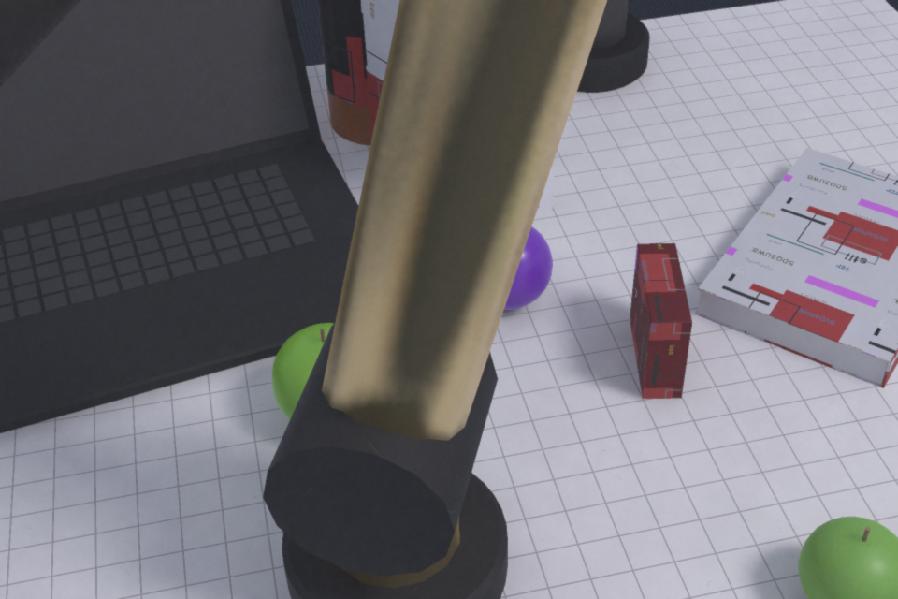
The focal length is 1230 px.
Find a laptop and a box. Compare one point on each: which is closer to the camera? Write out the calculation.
Laptop: at (160, 202), depth ≈ 99.9 cm
Box: at (659, 321), depth ≈ 79.2 cm
Comparison: 79.2 < 99.9
Closer: box
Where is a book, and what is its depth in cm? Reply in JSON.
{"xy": [818, 269], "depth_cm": 89.7}
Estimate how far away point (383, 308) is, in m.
0.55
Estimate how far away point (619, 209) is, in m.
1.00
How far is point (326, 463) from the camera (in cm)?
60.2
